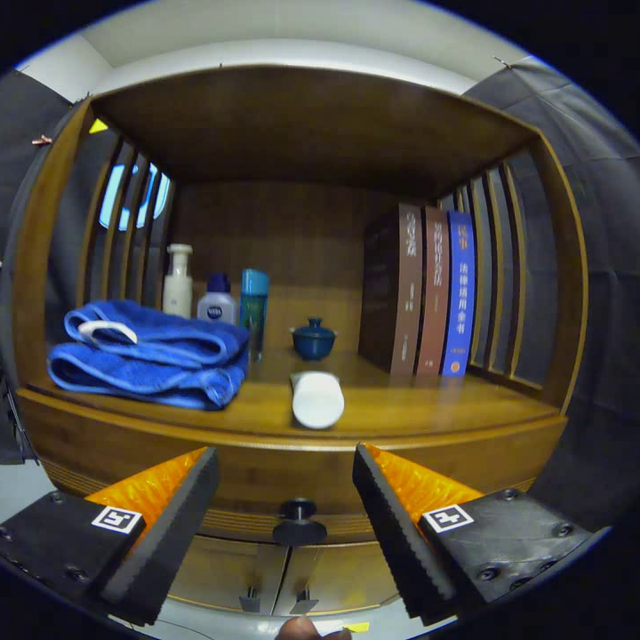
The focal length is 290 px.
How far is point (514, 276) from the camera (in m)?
0.278
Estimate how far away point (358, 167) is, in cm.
40.1
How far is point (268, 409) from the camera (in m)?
0.229
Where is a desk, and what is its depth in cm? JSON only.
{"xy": [423, 404], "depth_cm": 24.7}
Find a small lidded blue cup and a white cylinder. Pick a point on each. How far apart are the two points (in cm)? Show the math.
Small lidded blue cup: at (313, 339), depth ~ 41.5 cm
White cylinder: at (317, 399), depth ~ 19.2 cm
Offset in the image plane ~ 4.4 cm
Depth offset = 41.5 - 19.2 = 22.3 cm
Total distance = sqrt(offset in the image plane**2 + depth offset**2) = sqrt(4.4**2 + 22.3**2) = 22.7 cm
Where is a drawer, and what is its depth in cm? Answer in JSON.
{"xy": [281, 484], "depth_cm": 16.9}
